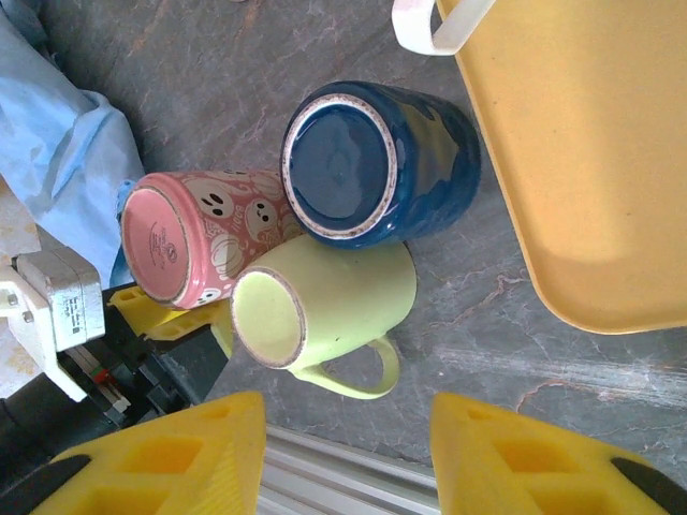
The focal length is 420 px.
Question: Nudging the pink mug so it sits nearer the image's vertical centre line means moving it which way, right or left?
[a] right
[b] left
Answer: [a]

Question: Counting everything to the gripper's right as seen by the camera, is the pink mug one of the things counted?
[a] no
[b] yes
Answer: [a]

